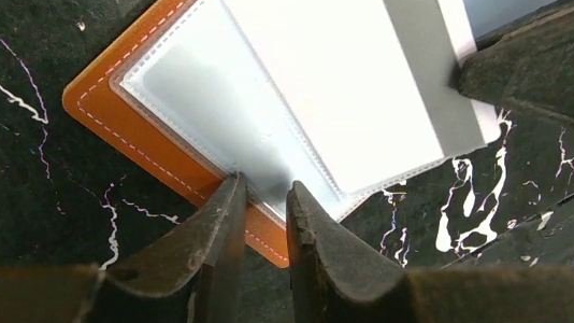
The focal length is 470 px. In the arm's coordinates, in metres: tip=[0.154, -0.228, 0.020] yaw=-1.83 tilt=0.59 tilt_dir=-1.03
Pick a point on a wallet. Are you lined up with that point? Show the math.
Wallet: pixel (317, 25)
Going straight down, the gripper lands at: (262, 186)
Offset right in the picture ≈ 0.013 m
Offset up in the picture ≈ 0.053 m
Picture right, in the arm's axes = (cos(yaw), sin(yaw)) = (cos(-1.83), sin(-1.83)) = (-0.256, -0.967)
Picture up, in the arm's axes = (-sin(yaw), cos(yaw)) = (0.967, -0.256)
Move = offset right × picture right + offset up × picture up = 0.013 × (-0.256, -0.967) + 0.053 × (0.967, -0.256) = (0.048, -0.026) m
Target = tip + move = (0.154, -0.228) + (0.048, -0.026) = (0.202, -0.254) m
Distance to move = √(0.048² + (-0.026)²) = 0.055 m
Lined up (within 0.02 m)? 0.055 ≥ 0.02, so no
